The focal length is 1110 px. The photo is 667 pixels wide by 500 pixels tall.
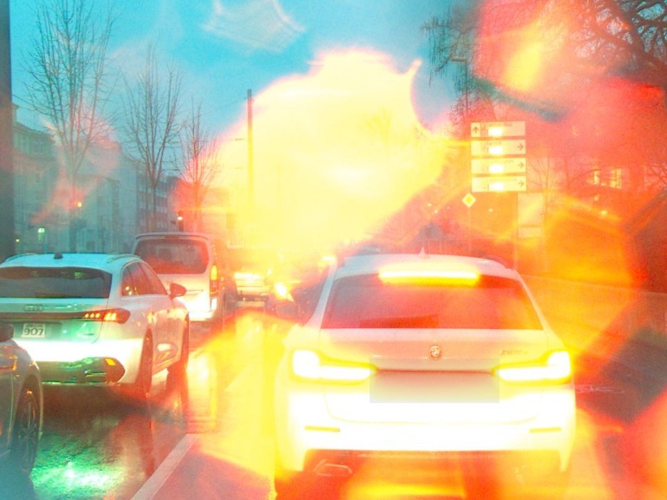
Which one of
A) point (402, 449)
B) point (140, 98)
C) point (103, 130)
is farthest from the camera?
point (140, 98)

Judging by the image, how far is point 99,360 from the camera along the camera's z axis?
10.5 metres

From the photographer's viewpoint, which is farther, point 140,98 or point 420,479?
point 140,98

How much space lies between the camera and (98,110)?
24.7 metres

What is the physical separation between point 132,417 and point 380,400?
16.6ft

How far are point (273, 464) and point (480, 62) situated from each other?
80.2ft

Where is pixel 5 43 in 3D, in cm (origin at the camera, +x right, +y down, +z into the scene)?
(-556, -334, 1906)

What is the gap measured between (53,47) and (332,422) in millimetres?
19382

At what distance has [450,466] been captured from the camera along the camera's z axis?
19.7 ft

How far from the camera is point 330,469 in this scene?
6.04 meters

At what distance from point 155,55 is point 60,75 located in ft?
35.2

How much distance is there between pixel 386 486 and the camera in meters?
6.04

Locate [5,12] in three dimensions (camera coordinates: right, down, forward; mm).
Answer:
(-5573, -3858, 19085)

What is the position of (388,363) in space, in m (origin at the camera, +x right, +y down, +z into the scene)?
(0.30, 0.60, 6.11)

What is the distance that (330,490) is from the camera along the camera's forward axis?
6042 millimetres

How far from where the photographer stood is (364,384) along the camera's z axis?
6122mm

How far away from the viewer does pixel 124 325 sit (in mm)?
10652

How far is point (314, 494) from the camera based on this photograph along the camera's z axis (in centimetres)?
598

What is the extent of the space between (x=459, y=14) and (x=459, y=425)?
24085 millimetres

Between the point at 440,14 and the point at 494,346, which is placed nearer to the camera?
the point at 494,346

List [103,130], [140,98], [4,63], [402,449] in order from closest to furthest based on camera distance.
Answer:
[402,449], [4,63], [103,130], [140,98]

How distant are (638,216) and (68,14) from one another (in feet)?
42.4

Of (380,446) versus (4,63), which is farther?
(4,63)
